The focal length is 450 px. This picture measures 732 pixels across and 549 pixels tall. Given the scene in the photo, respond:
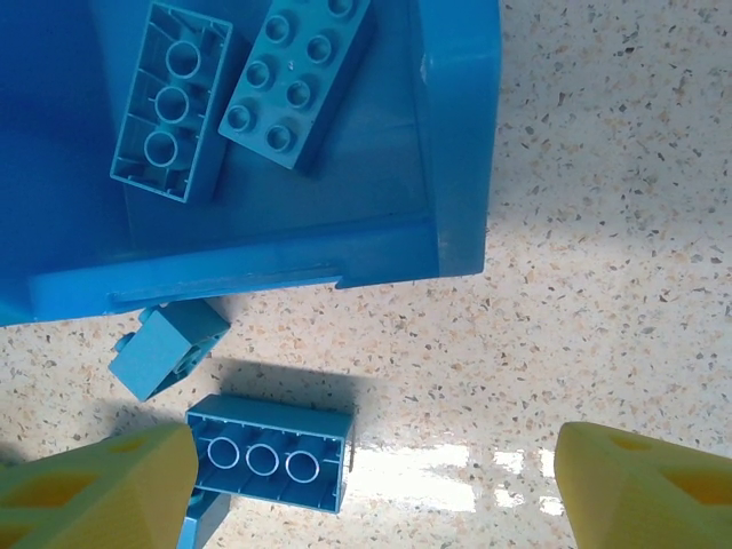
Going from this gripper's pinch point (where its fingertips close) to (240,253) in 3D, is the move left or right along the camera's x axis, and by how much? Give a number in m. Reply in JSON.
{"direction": "left", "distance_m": 0.038}

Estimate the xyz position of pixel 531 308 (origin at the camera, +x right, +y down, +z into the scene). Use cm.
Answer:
(6.3, 1.1, 17.3)

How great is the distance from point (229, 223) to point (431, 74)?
136mm

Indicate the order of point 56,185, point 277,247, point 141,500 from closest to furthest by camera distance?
1. point 141,500
2. point 277,247
3. point 56,185

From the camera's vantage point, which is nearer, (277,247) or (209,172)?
(277,247)

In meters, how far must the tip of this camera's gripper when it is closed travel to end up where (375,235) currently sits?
0.055

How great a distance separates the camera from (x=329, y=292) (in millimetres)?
184

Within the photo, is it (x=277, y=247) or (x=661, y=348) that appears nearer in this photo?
(x=277, y=247)

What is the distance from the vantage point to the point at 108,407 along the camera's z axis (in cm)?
20.4

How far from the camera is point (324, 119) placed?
16.4 cm

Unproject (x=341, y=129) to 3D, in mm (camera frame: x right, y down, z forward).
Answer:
(-10, -58, 174)

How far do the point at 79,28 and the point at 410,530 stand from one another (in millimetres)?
244

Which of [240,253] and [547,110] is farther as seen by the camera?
[547,110]

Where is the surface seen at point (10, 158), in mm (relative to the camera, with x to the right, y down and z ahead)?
(-112, -38, 138)

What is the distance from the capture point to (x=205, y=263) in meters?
0.131

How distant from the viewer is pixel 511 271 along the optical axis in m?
0.173

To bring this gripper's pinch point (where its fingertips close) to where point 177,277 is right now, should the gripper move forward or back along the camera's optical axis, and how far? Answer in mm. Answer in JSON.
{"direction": "forward", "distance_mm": 40}

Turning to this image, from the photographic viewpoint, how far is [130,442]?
0.080 metres

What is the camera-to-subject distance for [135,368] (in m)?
0.165

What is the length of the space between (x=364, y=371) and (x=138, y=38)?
16.5 centimetres

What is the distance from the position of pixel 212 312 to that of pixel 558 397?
0.475 ft

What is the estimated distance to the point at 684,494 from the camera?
62mm

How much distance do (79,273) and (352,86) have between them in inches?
4.55

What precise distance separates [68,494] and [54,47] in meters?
0.163

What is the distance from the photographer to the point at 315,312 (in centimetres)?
18.6

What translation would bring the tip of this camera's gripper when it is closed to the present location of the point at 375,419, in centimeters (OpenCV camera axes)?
(0.2, 2.4, 9.3)

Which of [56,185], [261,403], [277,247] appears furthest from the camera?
[261,403]
